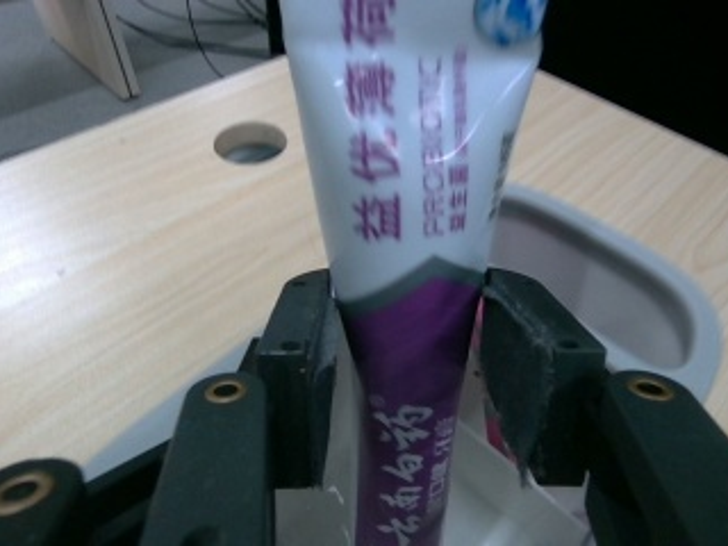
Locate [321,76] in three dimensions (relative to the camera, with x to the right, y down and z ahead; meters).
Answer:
(-0.006, -0.028, 0.070)

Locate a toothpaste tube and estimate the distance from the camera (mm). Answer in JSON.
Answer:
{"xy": [412, 180], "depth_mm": 74}

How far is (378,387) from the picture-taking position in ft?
0.302

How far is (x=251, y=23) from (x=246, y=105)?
1.713m

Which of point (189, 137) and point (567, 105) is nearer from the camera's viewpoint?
point (189, 137)

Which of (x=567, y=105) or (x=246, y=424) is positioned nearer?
(x=246, y=424)

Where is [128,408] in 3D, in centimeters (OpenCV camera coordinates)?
(-10.1, 5.8, 21.2)

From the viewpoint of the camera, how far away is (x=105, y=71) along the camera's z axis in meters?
1.497

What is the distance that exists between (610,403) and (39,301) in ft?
0.870

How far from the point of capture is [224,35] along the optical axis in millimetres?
1782

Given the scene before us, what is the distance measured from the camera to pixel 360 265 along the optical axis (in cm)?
8.2

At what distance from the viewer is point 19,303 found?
0.245m

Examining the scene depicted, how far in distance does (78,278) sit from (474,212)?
243 mm

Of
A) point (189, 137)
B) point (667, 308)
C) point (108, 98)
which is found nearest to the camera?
point (667, 308)

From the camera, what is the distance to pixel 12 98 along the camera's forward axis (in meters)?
1.465

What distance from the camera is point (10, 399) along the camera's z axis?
0.695 feet

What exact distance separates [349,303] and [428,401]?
2.5 centimetres

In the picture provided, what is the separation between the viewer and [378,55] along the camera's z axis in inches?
2.66
